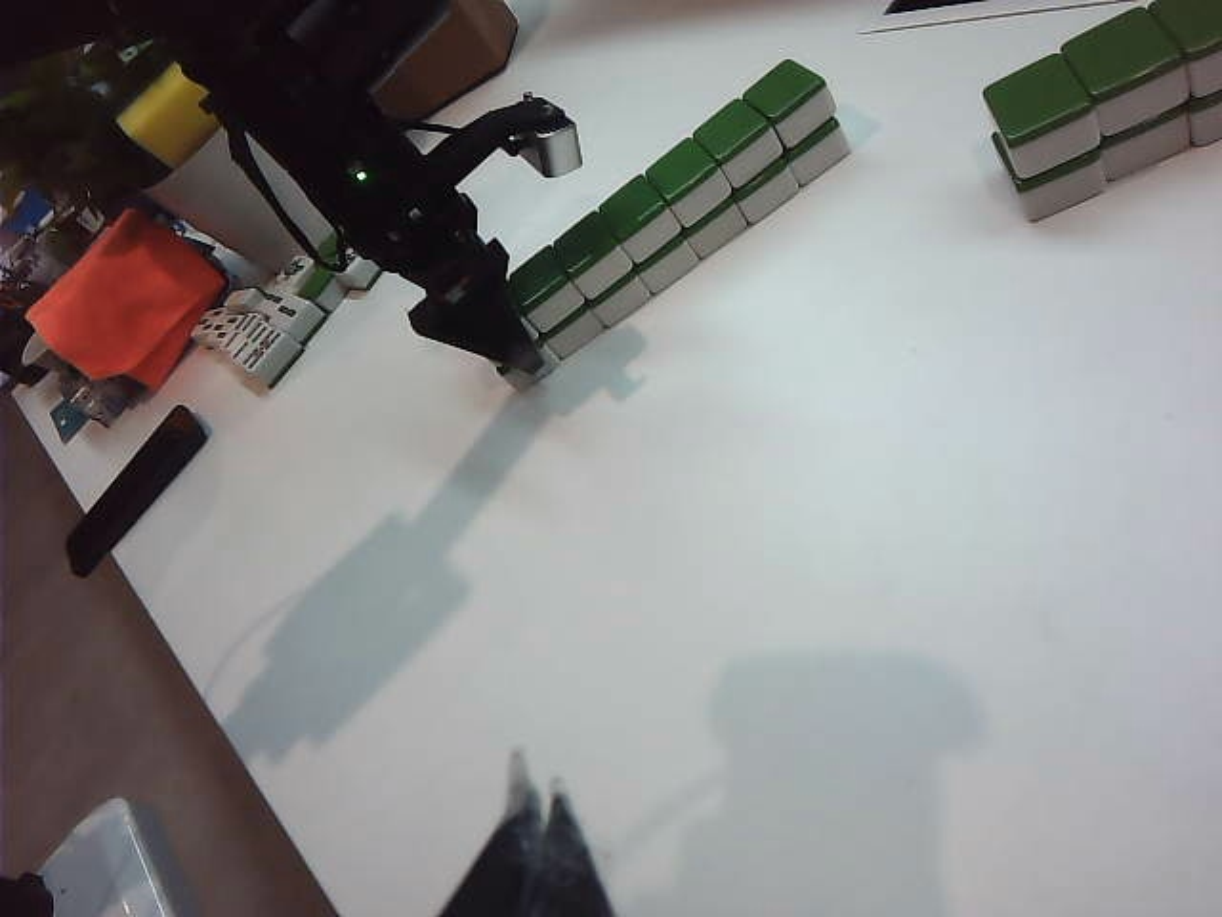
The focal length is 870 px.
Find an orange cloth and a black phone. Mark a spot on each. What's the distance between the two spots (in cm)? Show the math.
Orange cloth: pixel (126, 297), depth ~ 84.5 cm
Black phone: pixel (134, 488), depth ~ 73.8 cm
Offset in the image plane ~ 19.3 cm
Depth offset = 84.5 - 73.8 = 10.7 cm
Distance = sqrt(offset in the image plane**2 + depth offset**2) = sqrt(19.3**2 + 10.7**2) = 22.1 cm
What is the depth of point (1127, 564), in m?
0.275
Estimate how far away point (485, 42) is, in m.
0.826
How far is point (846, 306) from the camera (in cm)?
40.8
